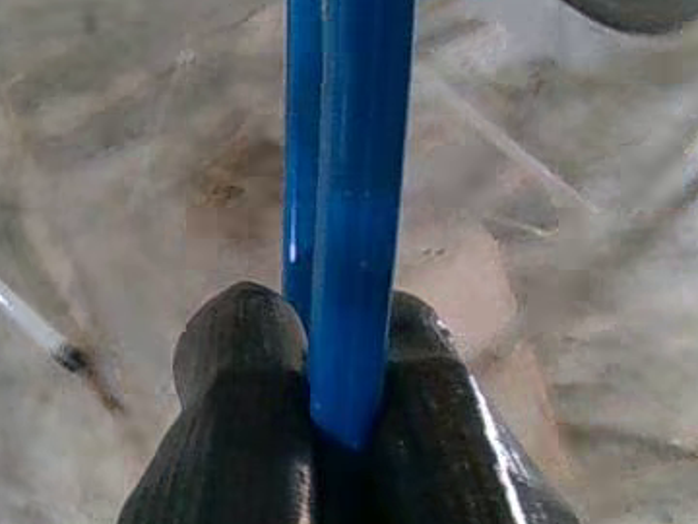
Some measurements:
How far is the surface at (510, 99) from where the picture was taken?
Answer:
109.9 cm
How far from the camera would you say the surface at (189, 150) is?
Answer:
99.7 cm
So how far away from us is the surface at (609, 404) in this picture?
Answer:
87.9 cm
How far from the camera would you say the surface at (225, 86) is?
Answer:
106.5 cm
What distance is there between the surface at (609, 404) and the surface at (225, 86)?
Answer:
61.9 cm
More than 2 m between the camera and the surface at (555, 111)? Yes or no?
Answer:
No
